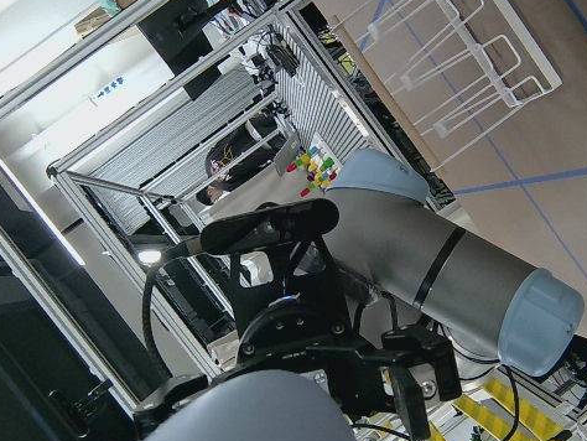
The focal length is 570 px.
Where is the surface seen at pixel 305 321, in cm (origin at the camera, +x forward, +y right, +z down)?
(33.1, 0.7, 5.9)

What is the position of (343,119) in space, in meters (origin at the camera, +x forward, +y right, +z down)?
(2.147, 0.189, -0.378)

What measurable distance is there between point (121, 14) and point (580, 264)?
44.27 inches

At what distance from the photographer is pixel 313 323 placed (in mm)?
331

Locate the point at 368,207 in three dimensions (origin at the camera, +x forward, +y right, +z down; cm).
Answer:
(45.1, 5.9, -1.0)

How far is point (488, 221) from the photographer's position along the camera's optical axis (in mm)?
1278

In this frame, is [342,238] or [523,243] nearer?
[342,238]

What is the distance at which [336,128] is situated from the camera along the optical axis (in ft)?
7.793

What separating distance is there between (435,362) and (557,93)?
56.8cm

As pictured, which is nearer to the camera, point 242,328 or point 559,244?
point 242,328

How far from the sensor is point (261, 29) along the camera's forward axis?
2.045 meters

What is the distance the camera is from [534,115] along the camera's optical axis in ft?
2.622

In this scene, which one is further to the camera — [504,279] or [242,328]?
[504,279]

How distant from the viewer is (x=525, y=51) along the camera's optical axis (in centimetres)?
71.4

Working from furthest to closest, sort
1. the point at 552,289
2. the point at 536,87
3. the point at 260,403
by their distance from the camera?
the point at 536,87, the point at 552,289, the point at 260,403

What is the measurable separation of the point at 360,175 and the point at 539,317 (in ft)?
0.587

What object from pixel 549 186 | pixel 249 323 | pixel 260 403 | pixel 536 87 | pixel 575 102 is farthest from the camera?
pixel 549 186

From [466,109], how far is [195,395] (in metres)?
0.791

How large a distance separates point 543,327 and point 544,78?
43.3 centimetres

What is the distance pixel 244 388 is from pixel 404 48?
0.997 meters

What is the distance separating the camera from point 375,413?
294mm

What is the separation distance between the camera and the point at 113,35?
1.369 meters

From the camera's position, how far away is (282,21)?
202.0 centimetres
